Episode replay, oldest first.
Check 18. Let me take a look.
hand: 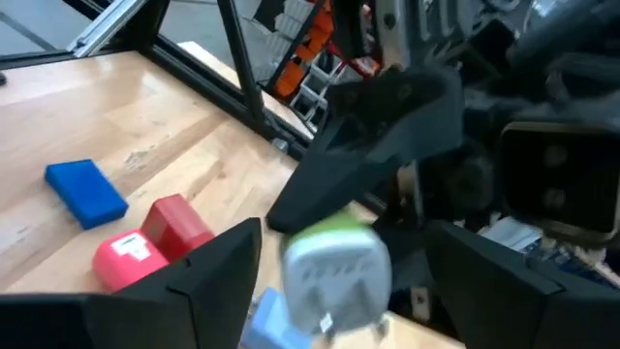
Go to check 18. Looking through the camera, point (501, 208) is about 13 centimeters away.
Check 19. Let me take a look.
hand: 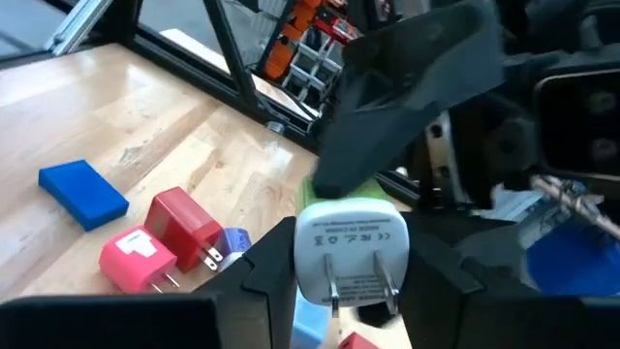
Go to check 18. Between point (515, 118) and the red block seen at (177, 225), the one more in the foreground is point (515, 118).
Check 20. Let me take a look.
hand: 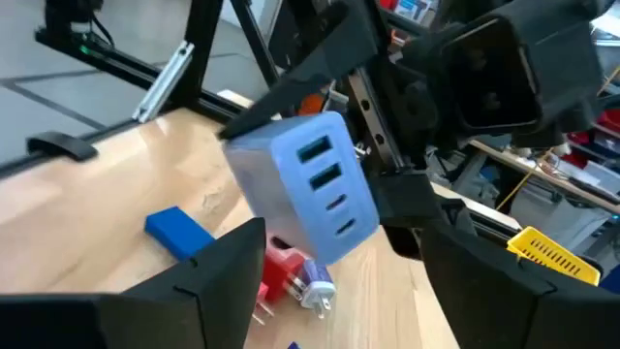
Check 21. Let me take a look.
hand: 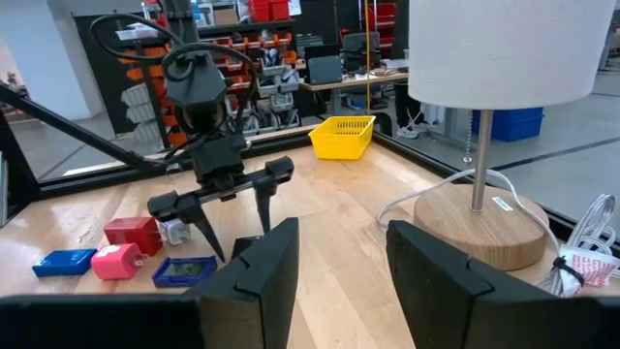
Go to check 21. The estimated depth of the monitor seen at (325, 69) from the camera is 225 centimeters.
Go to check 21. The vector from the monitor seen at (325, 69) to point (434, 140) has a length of 161 centimeters.
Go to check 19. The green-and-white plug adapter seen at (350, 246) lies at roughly 8 centimeters from the camera.
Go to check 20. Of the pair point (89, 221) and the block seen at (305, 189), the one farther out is point (89, 221).
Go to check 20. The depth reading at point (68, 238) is 25 centimeters.
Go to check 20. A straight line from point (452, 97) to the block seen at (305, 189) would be 10 centimeters long.
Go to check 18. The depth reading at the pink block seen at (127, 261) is 21 centimeters.
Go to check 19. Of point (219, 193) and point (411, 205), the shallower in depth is point (219, 193).
